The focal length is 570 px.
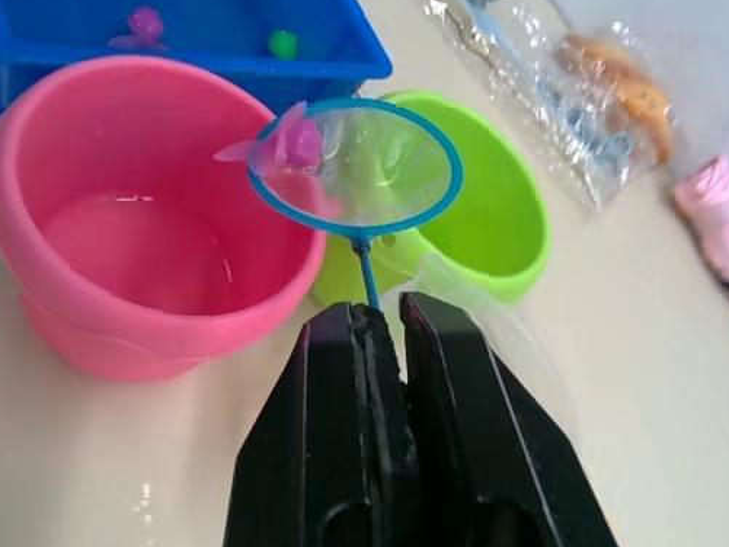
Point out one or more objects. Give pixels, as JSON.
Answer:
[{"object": "net", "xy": [352, 166]}]

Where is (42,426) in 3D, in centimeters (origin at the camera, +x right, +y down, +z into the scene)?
(-11.7, 5.6, 20.2)

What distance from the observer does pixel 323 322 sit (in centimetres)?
8.3

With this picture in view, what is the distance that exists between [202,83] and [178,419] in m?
0.131

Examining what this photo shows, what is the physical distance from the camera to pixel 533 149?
0.471 m

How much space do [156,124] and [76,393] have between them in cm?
10.6

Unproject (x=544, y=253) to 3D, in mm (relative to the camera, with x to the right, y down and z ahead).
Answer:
(84, -9, 266)

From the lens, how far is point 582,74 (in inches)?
22.54

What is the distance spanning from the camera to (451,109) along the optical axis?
25.6 cm

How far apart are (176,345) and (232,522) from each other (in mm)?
105

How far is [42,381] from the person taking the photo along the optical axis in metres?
0.208

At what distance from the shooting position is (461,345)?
0.073 metres

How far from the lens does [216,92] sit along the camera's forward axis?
191 millimetres

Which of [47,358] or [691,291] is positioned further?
[691,291]

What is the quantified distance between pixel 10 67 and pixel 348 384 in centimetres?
17.0

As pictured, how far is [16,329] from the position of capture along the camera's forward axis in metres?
0.210

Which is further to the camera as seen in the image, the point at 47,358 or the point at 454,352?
the point at 47,358

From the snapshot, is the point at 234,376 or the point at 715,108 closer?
the point at 234,376
